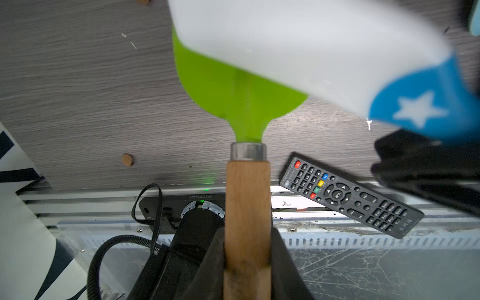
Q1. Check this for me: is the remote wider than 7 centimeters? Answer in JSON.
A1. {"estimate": false}

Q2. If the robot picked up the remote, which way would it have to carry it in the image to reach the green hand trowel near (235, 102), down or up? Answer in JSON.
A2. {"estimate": "up"}

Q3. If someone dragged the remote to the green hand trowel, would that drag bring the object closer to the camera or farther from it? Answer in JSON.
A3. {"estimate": "closer"}

